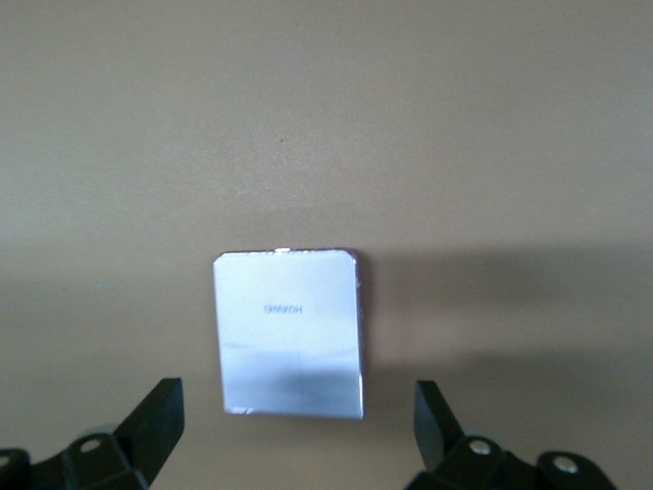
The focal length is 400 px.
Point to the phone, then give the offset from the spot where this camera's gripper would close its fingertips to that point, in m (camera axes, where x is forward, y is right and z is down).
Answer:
[291, 335], offset (0.034, -0.008, -0.015)

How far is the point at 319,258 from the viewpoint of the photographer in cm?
19.3

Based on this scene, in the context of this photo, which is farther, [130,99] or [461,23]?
[130,99]

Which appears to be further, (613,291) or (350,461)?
(350,461)

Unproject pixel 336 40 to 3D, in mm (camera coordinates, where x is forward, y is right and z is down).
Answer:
(202, 4, -106)

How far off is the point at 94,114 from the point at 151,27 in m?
0.059

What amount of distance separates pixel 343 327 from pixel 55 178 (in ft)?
0.623

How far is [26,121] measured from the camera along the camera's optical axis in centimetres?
23.2

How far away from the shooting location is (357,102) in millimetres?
202

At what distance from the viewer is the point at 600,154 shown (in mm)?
185

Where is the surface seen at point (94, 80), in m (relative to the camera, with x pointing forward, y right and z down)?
(0.224, -0.134, -0.095)

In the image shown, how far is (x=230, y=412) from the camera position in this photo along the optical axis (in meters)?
0.221

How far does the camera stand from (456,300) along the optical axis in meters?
0.198

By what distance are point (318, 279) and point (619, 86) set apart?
0.168m

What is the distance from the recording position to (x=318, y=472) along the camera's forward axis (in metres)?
0.213

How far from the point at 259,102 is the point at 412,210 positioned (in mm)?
99

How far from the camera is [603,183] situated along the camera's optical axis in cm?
18.5

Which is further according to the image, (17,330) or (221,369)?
(17,330)
